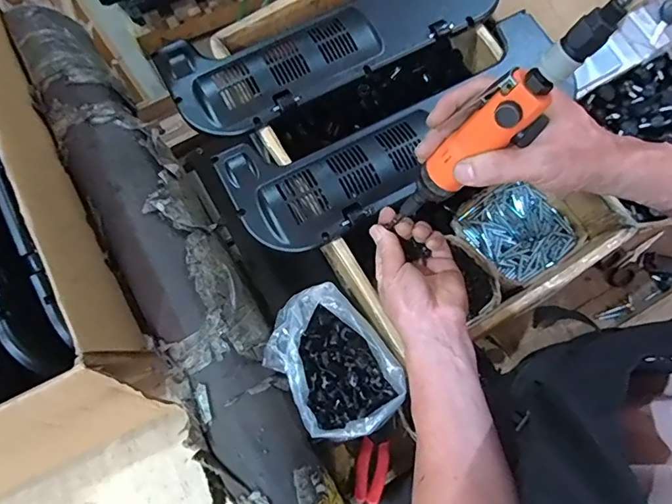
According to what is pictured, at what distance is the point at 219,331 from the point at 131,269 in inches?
5.28

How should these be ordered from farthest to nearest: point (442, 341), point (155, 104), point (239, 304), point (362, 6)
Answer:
point (155, 104)
point (362, 6)
point (239, 304)
point (442, 341)

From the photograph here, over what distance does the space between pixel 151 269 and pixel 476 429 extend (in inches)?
15.55

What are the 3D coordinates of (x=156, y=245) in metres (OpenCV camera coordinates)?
(-0.214, -0.007, 0.567)

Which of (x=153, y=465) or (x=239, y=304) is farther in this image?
(x=153, y=465)

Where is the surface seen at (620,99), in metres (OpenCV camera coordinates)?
(0.452, -0.243, 0.757)

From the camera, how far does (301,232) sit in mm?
571

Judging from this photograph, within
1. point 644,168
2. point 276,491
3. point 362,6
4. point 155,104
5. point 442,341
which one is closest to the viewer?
point 644,168

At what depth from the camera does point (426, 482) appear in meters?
0.420

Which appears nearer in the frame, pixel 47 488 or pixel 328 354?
pixel 328 354

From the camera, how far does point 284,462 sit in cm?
52.8

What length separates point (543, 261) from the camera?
69.5 centimetres

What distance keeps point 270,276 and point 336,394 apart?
1.120 ft

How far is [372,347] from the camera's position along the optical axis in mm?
566

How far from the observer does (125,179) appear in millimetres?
586

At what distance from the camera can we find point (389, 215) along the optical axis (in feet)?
1.721

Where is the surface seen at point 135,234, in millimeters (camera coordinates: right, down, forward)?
(-240, -21, 568)

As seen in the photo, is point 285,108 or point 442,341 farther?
point 285,108

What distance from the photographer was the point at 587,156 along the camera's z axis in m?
0.370

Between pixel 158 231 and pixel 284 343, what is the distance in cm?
20.3

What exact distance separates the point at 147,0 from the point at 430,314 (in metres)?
1.521

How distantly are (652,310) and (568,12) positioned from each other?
0.475 metres

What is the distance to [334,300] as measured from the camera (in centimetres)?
57.9
